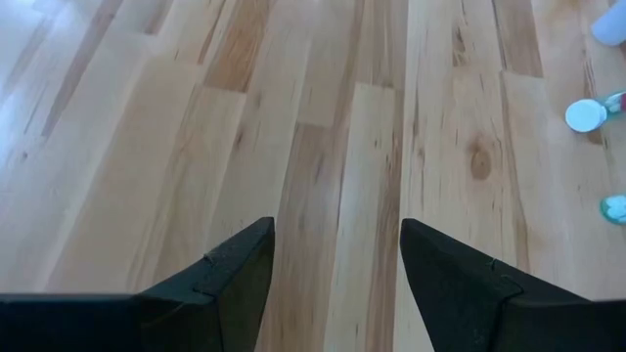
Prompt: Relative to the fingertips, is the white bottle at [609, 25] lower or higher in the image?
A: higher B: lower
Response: A

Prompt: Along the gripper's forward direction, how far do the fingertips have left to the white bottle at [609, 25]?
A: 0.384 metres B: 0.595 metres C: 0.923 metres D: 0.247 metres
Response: D

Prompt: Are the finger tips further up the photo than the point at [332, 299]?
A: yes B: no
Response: A

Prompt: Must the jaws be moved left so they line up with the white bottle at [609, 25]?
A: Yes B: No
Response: B

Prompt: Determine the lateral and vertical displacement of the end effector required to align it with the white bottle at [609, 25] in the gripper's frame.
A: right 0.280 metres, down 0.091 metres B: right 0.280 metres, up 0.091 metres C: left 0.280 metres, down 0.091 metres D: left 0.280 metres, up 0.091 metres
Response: B

